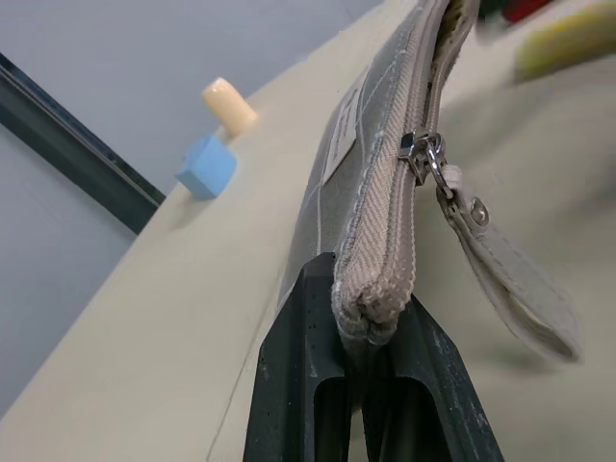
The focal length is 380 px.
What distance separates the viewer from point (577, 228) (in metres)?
0.140

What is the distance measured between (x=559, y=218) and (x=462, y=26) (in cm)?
8.2

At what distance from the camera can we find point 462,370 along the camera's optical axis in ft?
0.205

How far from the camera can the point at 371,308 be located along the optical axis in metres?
0.060

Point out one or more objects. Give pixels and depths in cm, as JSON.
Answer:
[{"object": "grid pouch", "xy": [382, 143], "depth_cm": 9.0}, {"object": "highlighter", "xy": [568, 38], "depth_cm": 21.3}]

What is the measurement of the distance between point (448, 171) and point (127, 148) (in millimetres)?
891

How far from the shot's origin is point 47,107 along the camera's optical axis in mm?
715

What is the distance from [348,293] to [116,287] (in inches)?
19.58

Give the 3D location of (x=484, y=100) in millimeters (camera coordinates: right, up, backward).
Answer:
(112, 85, -241)

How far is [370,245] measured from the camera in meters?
0.067

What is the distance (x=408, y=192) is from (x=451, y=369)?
3.6 centimetres

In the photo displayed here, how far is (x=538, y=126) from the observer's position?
0.634 ft

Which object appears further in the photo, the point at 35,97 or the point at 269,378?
the point at 35,97

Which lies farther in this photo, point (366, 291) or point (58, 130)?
point (58, 130)

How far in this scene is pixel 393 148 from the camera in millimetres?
88

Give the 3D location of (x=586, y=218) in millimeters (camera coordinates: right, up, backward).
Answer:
(104, 6, -141)

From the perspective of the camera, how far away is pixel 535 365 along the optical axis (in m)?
0.115

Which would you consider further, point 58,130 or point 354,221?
point 58,130
